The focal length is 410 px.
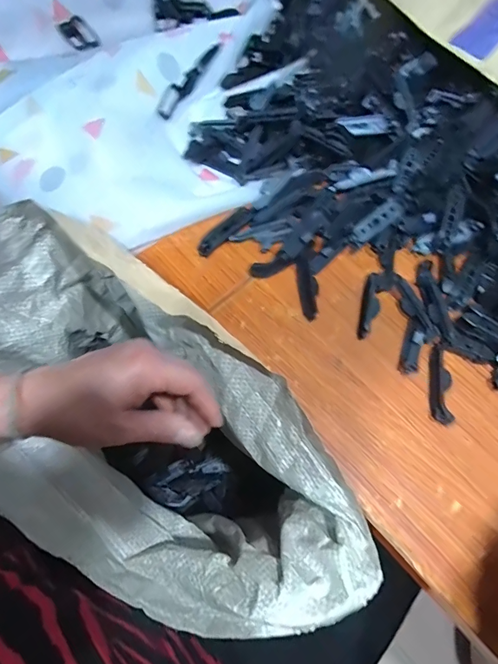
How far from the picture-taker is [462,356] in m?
0.404

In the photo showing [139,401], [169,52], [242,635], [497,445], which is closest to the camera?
[139,401]

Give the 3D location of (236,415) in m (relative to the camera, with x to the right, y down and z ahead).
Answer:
(-0.012, 0.079, 0.392)

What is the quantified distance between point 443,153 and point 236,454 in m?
0.471

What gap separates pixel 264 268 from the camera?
1.386 feet

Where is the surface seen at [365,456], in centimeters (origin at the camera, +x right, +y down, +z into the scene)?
(10.4, 11.2, 37.2)

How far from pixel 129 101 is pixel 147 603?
502 mm

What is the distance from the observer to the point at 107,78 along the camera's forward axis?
1.536 ft

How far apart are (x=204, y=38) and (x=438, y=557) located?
0.613 metres

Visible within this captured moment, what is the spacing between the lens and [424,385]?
15.40 inches

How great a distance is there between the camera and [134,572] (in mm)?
368

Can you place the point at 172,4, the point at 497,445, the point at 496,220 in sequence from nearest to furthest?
the point at 497,445 < the point at 496,220 < the point at 172,4

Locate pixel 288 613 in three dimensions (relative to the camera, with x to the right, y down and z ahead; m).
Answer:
(0.029, 0.210, 0.309)

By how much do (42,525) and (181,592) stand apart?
13.2 centimetres

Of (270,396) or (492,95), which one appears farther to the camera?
(492,95)

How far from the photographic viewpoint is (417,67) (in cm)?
52.9

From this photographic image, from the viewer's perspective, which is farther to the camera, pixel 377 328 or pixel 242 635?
pixel 377 328

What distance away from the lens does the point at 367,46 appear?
53.4 cm

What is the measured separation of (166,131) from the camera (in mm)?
490

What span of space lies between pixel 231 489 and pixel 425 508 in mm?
301

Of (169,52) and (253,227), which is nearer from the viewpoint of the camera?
(253,227)

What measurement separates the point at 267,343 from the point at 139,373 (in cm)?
15.5

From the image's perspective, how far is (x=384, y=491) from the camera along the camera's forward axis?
14.14 inches
